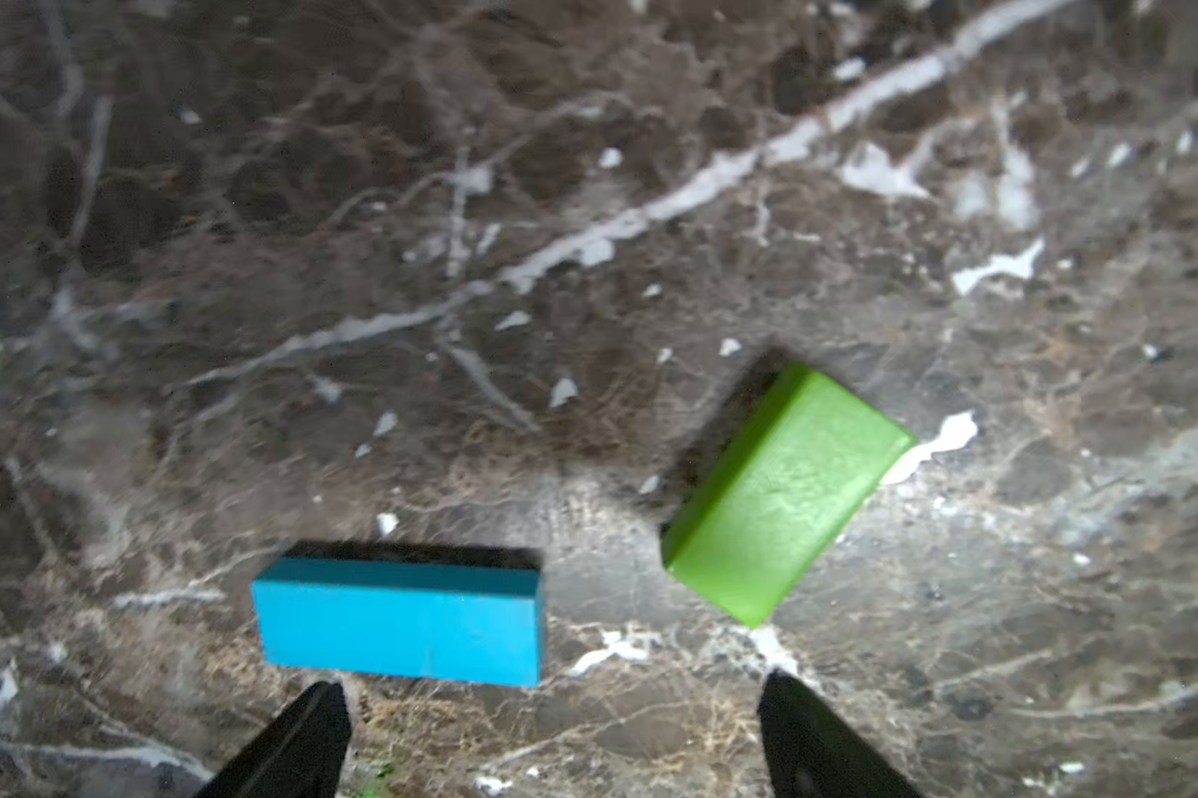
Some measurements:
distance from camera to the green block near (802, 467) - 116 mm
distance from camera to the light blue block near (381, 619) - 146 mm
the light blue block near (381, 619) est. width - 32 mm
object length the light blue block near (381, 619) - 90 mm
